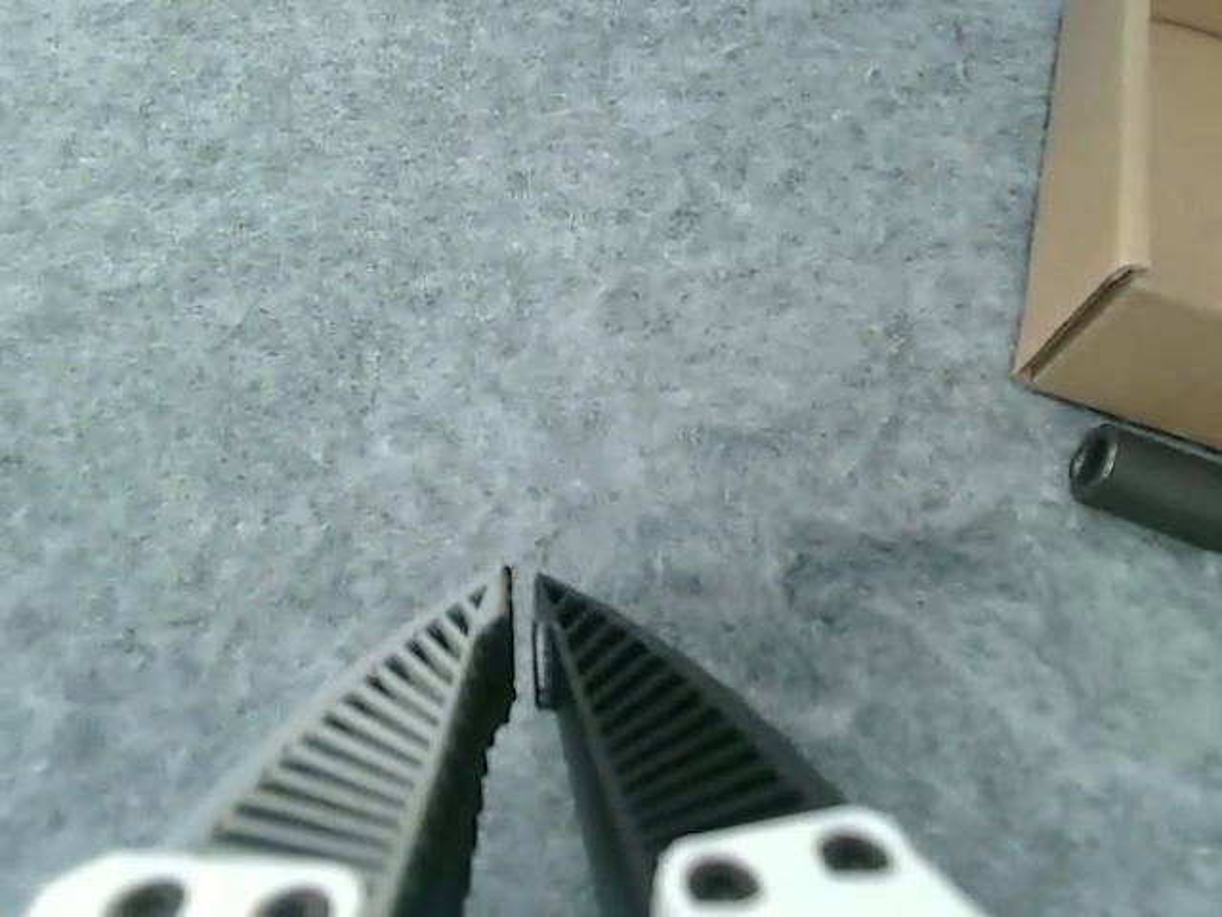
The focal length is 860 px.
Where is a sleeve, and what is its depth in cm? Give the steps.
Location: (1150, 484)
Opposite edges: (1138, 525), (1167, 444)
Apparent size = sqrt((1167 - 1138)^2 + (525 - 444)^2) = 86 px
Real size ≈ 1.8 cm
Distance from the camera = focal length * real size / apparent size = 860 * 1.8 / 86 = 18.0 cm
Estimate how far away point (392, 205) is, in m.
0.225
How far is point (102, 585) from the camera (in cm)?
17.9
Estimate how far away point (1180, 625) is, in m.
0.180
